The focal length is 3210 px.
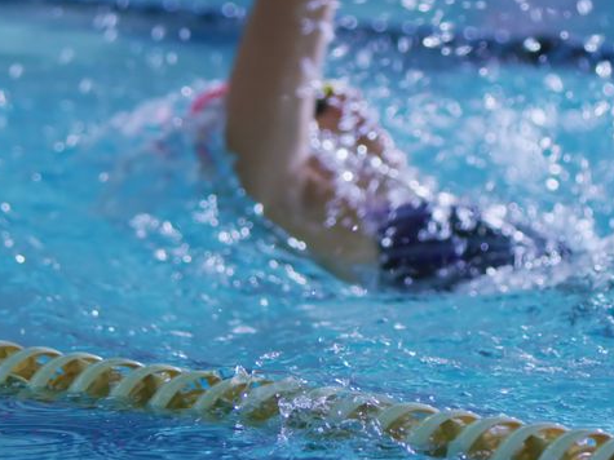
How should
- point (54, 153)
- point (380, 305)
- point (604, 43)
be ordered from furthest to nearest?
point (604, 43) → point (54, 153) → point (380, 305)

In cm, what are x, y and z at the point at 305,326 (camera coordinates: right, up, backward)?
(0, -13, -446)

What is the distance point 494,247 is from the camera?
493 centimetres

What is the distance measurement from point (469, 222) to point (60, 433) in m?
1.58

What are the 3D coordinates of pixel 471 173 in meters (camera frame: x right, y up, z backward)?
(0.33, 0.11, -6.49)

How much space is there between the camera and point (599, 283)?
15.1ft

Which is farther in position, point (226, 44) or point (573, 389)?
point (226, 44)

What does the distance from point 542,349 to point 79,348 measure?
2.04 feet

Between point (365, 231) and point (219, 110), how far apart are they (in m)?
0.32

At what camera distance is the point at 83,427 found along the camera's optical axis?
355 cm

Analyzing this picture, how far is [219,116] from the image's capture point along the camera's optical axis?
16.6 ft

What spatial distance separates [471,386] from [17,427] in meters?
0.59

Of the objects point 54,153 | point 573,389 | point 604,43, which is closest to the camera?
point 573,389

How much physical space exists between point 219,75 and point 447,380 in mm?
4239

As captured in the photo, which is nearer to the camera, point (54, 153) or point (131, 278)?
point (131, 278)

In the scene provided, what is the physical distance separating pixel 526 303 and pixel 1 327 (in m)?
0.75

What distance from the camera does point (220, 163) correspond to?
5.07 metres

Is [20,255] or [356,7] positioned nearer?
[20,255]

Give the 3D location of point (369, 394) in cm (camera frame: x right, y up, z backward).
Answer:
(7, -18, -354)

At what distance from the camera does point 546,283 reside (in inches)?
186

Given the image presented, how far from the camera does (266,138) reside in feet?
16.1

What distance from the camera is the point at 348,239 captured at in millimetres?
4954

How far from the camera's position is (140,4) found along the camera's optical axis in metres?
9.23
